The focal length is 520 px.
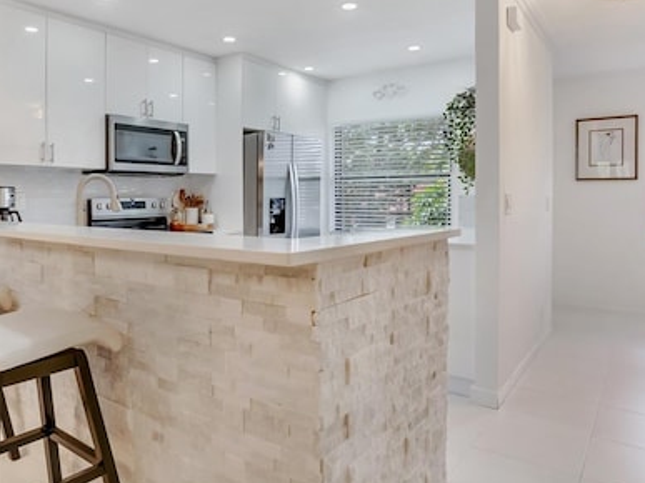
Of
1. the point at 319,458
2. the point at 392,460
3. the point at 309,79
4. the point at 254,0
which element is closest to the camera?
the point at 319,458

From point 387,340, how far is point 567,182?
4840 mm

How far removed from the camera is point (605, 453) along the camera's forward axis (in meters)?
2.52

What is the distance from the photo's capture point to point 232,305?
1417 millimetres

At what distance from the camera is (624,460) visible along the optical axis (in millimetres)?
2462

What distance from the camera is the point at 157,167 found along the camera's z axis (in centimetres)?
396

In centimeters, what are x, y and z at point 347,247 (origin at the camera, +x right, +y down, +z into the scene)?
(6, 1, 131)

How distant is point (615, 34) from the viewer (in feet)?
13.7

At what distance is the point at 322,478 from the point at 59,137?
9.71 ft

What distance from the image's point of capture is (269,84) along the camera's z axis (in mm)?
4737

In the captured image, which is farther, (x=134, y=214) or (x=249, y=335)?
(x=134, y=214)

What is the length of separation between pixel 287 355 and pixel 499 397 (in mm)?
2052

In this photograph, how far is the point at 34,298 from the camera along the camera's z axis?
78.9 inches

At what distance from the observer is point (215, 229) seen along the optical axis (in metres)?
4.60

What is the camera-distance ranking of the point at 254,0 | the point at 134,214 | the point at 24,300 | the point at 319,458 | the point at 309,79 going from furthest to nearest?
the point at 309,79 → the point at 134,214 → the point at 254,0 → the point at 24,300 → the point at 319,458

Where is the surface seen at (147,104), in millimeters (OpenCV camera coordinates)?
(-1383, -1085, 3872)

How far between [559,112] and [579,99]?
22 centimetres

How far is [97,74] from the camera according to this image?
3496mm

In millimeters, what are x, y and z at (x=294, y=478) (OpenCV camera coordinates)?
(-79, 605, 1366)

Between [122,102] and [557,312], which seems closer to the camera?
[122,102]

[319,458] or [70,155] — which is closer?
[319,458]

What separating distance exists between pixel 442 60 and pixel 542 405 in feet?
10.4

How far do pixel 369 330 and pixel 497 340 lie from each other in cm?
171
